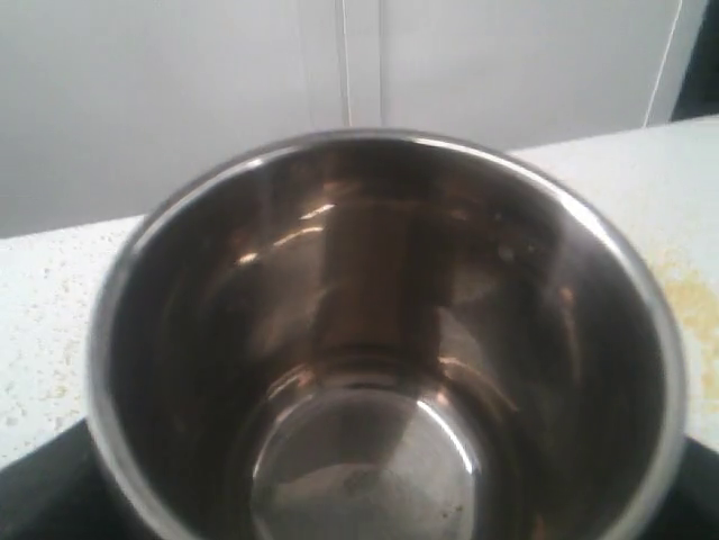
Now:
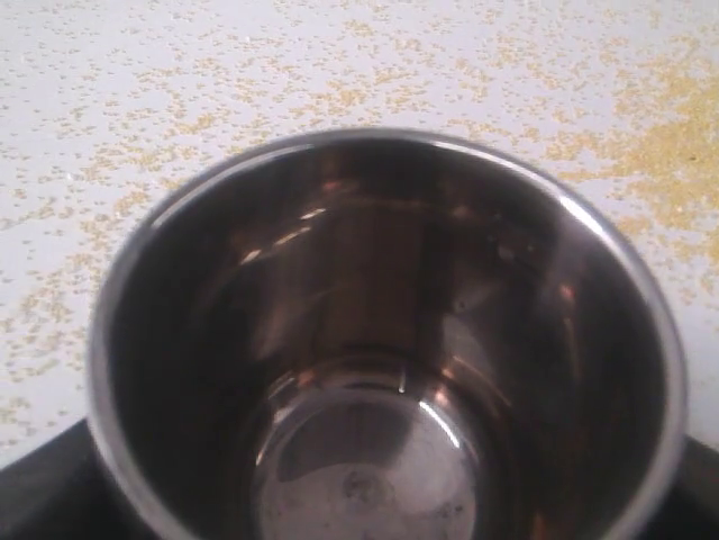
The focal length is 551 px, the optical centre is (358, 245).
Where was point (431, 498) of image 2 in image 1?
on the gripper
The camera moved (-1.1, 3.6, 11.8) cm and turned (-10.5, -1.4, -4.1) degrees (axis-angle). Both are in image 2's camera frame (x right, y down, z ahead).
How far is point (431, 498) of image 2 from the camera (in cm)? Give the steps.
Same point in image 1: it moves with the camera, so can't triangulate
Estimated depth ≈ 6.7 cm
